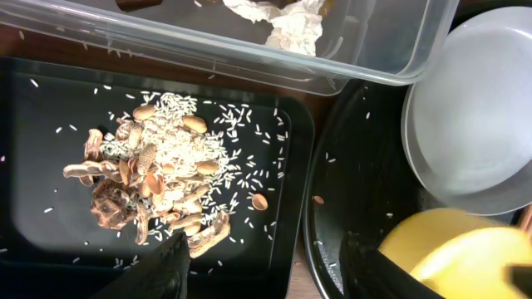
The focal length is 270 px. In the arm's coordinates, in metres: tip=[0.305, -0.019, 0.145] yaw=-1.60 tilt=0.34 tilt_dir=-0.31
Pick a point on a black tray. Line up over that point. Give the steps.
Black tray: pixel (50, 241)
Spot straight below the gripper: (249, 165)
Offset right in the picture ≈ -0.176 m
Offset up in the picture ≈ -0.067 m
Picture right, in the arm's axes = (cos(yaw), sin(yaw)) = (cos(-1.60), sin(-1.60)) = (-0.029, -1.000)
Picture up, in the arm's axes = (-sin(yaw), cos(yaw)) = (1.000, -0.029)
Move = offset right * picture right + offset up * picture up = -0.176 * (-0.029, -1.000) + (-0.067) * (1.000, -0.029) = (-0.062, 0.178) m
New position = tip + move = (0.305, -0.019) + (-0.062, 0.178) = (0.243, 0.159) m
Length of the move = sqrt((-0.062)^2 + 0.178^2) = 0.188 m
Lined up before the move (within 0.02 m)? 0.188 >= 0.02, so no
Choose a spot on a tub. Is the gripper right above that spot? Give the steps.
Tub: pixel (374, 53)
Spot straight below the gripper: (249, 165)
Offset right in the picture ≈ 0.092 m
Offset up in the picture ≈ 0.093 m
Picture right, in the arm's axes = (cos(yaw), sin(yaw)) = (cos(-1.60), sin(-1.60)) = (-0.029, -1.000)
Picture up, in the arm's axes = (-sin(yaw), cos(yaw)) = (1.000, -0.029)
Move = offset right * picture right + offset up * picture up = 0.092 * (-0.029, -1.000) + 0.093 * (1.000, -0.029) = (0.090, -0.095) m
New position = tip + move = (0.305, -0.019) + (0.090, -0.095) = (0.395, -0.114) m
Length of the move = sqrt(0.090^2 + (-0.095)^2) = 0.131 m
Lined up (within 0.02 m)? 0.131 >= 0.02, so no
